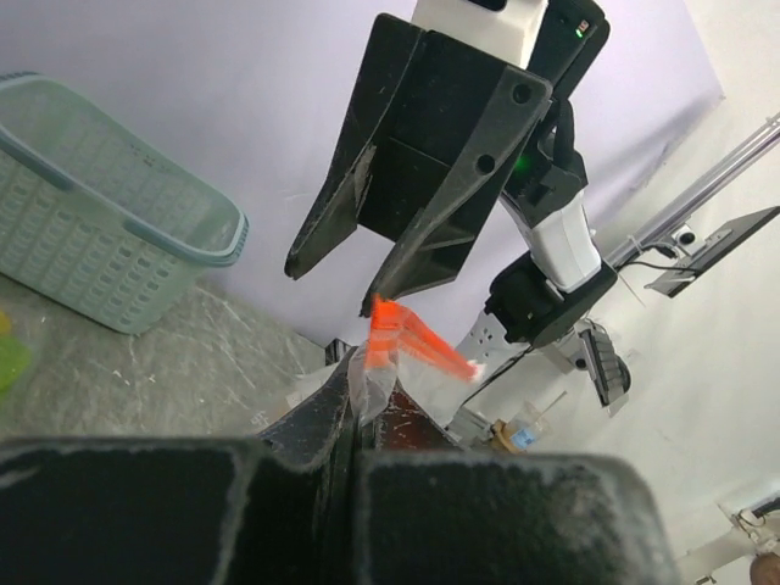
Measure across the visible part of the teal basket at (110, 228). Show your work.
Real span ≈ 22.9 cm
Edge pixels: (35, 287), (138, 139)
Span in the image = √((138 − 35)² + (287 − 139)²) = 180 px
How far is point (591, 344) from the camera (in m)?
0.920
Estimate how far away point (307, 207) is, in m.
0.826
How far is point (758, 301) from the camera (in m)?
1.388
